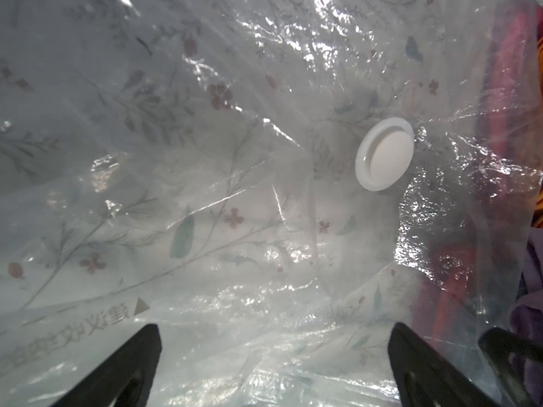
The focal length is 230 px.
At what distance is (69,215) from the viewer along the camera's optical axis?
0.130 m

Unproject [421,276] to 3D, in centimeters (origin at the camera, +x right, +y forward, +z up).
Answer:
(17.9, 27.7, -8.1)

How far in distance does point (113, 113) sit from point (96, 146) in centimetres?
2.0

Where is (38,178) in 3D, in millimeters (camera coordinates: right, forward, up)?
(-123, 123, 13)

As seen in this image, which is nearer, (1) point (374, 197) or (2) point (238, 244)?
(2) point (238, 244)

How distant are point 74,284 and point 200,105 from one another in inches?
4.94

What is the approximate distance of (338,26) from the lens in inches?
7.49

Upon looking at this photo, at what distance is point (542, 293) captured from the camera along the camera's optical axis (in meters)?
0.212

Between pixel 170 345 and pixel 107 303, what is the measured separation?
0.162 ft

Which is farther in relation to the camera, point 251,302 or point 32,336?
point 251,302

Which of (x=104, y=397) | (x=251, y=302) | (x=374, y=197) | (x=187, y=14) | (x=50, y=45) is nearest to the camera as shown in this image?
(x=104, y=397)

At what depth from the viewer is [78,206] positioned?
13.2 centimetres

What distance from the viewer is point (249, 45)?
0.162 m

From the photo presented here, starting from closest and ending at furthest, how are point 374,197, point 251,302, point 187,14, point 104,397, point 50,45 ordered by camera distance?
1. point 104,397
2. point 50,45
3. point 187,14
4. point 251,302
5. point 374,197

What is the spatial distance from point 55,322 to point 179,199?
0.093 metres

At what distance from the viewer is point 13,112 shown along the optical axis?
0.382 feet

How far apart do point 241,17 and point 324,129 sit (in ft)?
0.317

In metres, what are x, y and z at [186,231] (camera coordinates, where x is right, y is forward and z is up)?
(-0.057, 0.158, -0.018)

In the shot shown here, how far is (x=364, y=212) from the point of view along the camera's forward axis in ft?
0.741

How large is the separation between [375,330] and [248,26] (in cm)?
28.9

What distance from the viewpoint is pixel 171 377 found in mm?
164

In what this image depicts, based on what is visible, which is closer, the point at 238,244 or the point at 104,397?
the point at 104,397

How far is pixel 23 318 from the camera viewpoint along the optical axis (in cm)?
12.7
